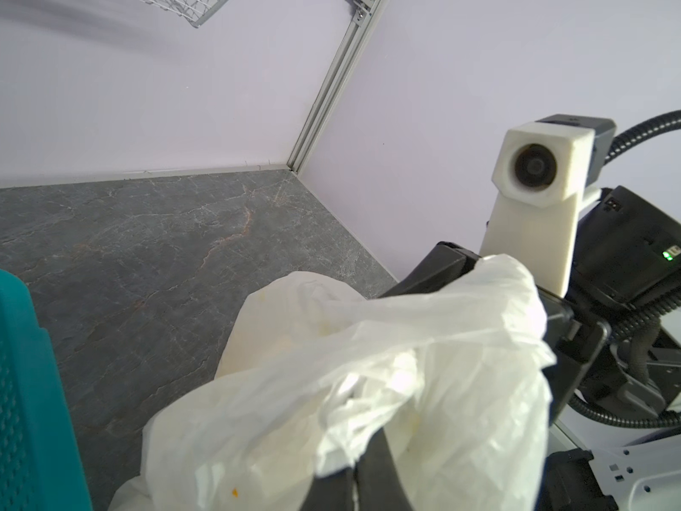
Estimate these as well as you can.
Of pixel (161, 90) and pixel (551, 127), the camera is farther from pixel (161, 90).
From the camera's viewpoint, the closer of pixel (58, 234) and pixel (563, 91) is pixel (58, 234).
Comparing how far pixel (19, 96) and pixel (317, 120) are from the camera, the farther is pixel (317, 120).
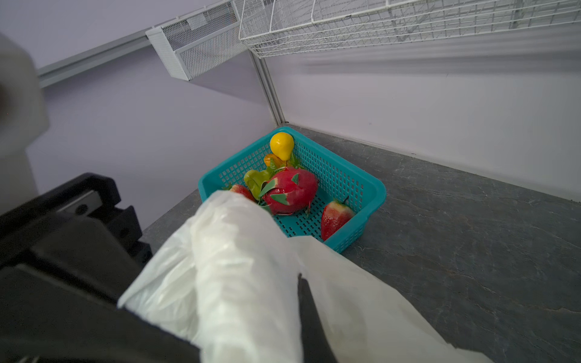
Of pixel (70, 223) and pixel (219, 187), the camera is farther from pixel (219, 187).
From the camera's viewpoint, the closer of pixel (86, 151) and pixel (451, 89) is pixel (451, 89).
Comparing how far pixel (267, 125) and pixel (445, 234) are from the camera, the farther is pixel (267, 125).
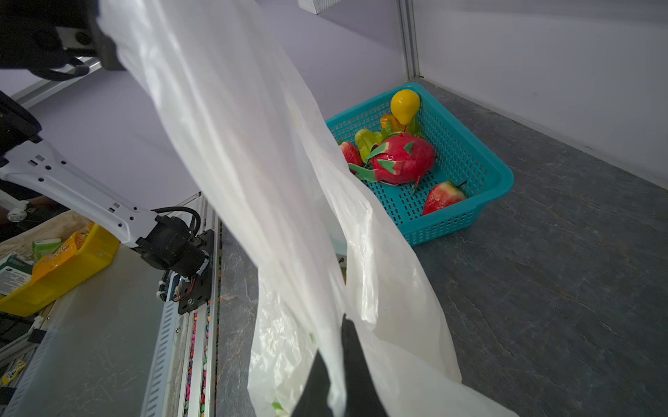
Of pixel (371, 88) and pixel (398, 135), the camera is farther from pixel (371, 88).
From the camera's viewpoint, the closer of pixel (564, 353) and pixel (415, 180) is pixel (564, 353).
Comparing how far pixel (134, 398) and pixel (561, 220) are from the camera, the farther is pixel (134, 398).
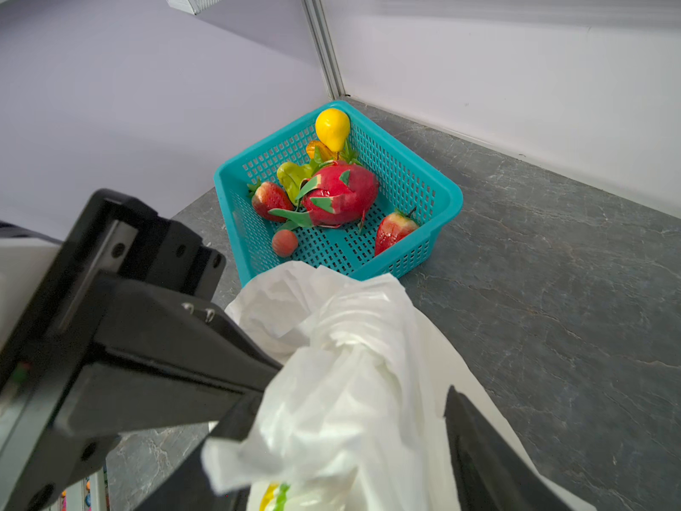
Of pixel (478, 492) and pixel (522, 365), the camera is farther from pixel (522, 365).
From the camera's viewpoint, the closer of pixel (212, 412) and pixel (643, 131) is pixel (212, 412).
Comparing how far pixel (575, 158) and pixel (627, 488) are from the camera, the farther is pixel (575, 158).
